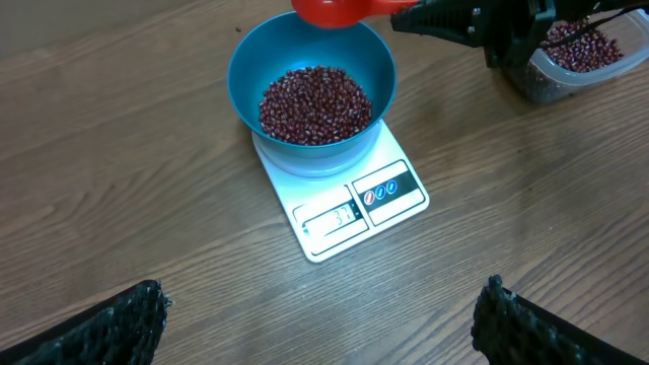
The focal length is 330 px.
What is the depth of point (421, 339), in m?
0.332
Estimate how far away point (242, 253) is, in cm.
36.1
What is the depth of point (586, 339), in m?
0.063
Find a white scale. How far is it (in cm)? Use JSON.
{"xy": [350, 193], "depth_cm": 36.6}
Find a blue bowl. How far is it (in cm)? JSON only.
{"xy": [287, 45], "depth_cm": 37.7}
